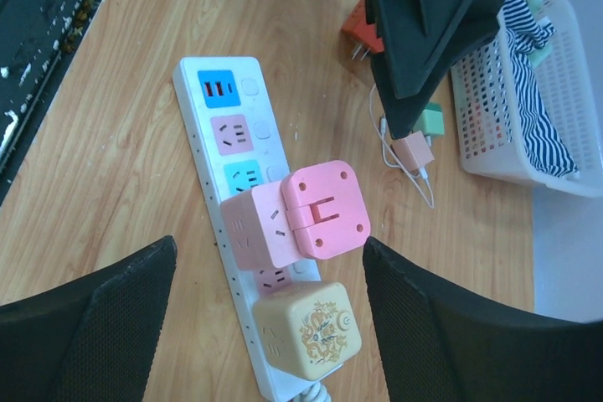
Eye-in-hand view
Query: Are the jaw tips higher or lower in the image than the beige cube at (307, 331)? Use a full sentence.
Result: The jaw tips are higher in the image.
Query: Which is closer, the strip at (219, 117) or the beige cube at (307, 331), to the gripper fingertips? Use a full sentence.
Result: Between the strip at (219, 117) and the beige cube at (307, 331), my fingertips are closest to the beige cube.
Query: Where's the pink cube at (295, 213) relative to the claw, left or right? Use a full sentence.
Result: To line up with the pink cube at (295, 213), the gripper must shift right.
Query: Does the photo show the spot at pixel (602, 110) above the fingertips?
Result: Yes.
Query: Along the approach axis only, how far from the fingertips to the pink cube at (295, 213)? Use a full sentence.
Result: The forward distance from the fingertips along the gripper's pointing direction to the pink cube at (295, 213) is 2.8in.
